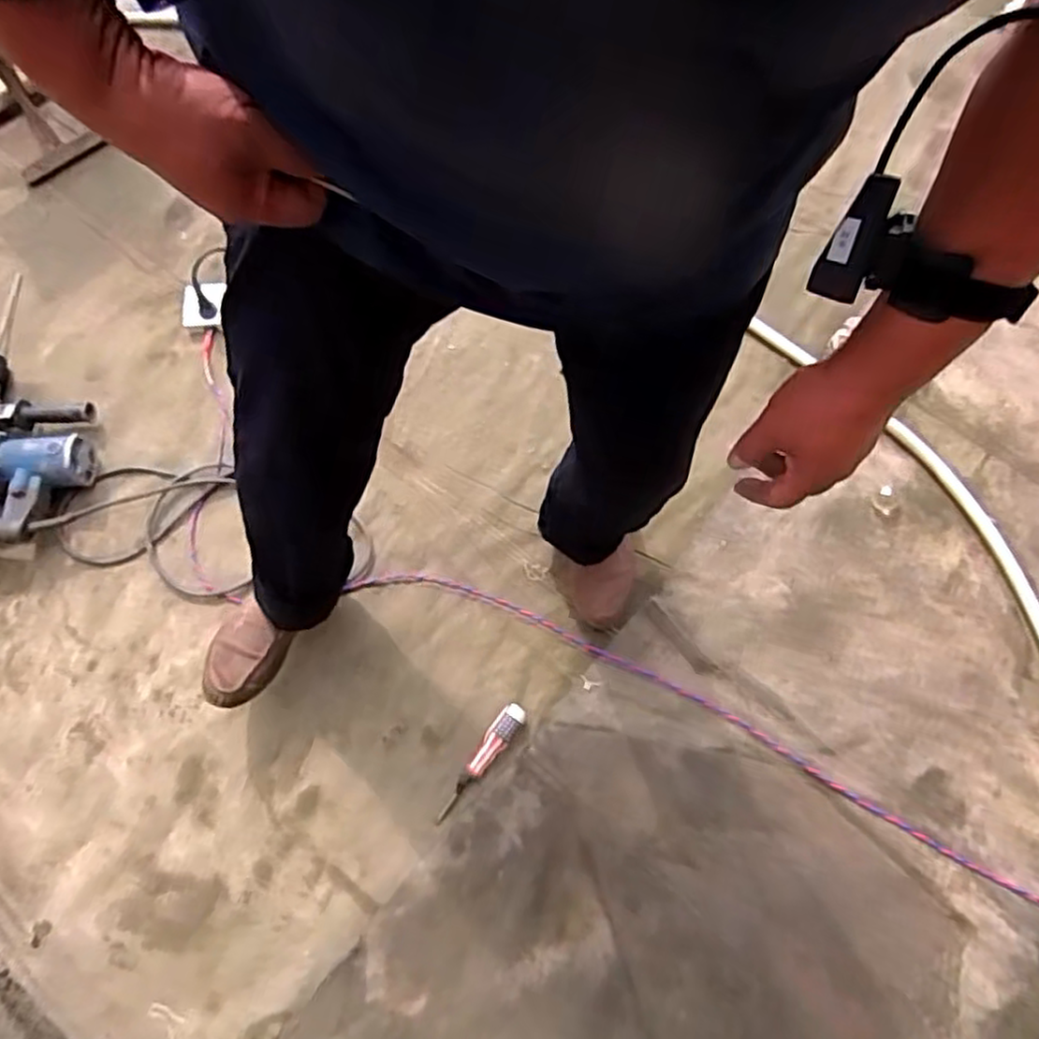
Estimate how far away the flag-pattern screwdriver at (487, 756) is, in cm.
101.1
